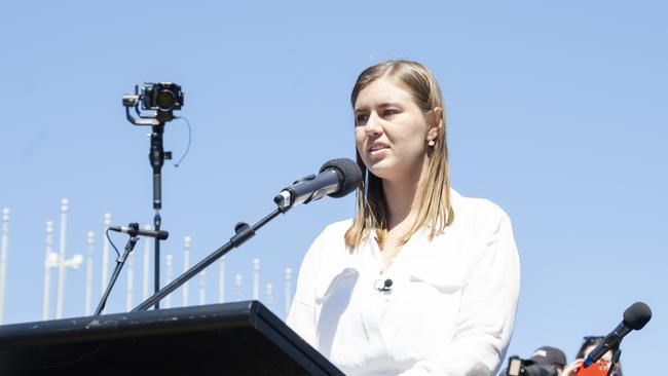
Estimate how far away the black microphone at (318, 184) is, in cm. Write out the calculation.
Opposite edges: (277, 208), (360, 167)
True size parallel to the image plane ≈ 24.2 cm
Size in the image = √((360 − 277)² + (208 − 167)²) = 93 px
Focal length ≈ 2400 px
Depth = focal length × true size ÷ size in the image = 2400 × 24.2 ÷ 93 = 624.5 cm
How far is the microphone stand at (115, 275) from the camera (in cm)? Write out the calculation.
Opposite edges: (114, 226), (101, 314)
True size parallel to the image plane ≈ 35.3 cm
Size in the image = √((114 − 101)² + (314 − 226)²) = 89 px
Depth = focal length × true size ÷ size in the image = 2400 × 35.3 ÷ 89 = 951.9 cm
